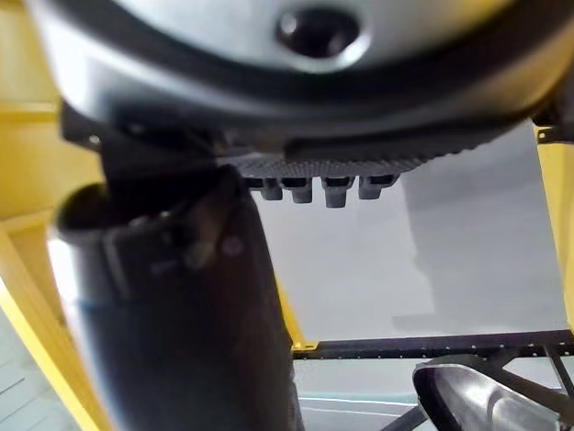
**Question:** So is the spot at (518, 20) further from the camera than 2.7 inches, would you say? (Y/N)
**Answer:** N

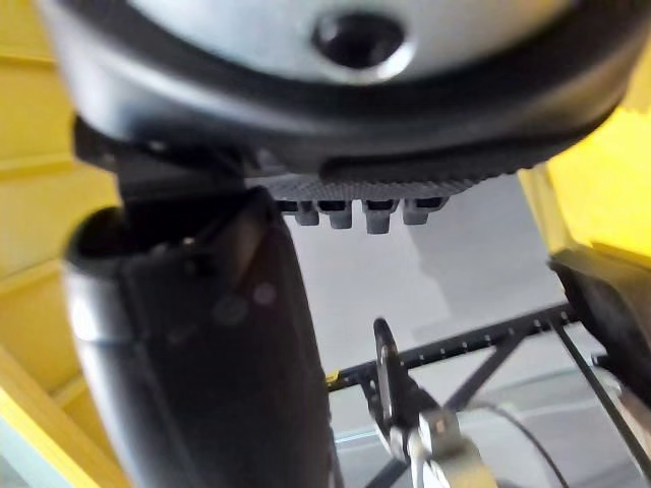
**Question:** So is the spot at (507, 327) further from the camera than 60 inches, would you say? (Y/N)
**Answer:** N

